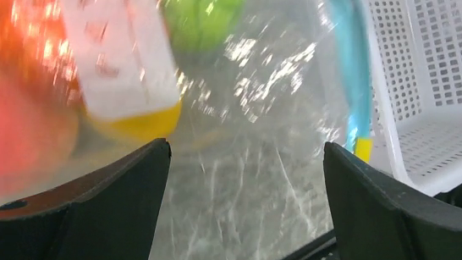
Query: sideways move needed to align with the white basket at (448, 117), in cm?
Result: Close to 26.0 centimetres to the right.
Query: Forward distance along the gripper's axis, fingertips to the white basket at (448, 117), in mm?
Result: Around 199 millimetres to go.
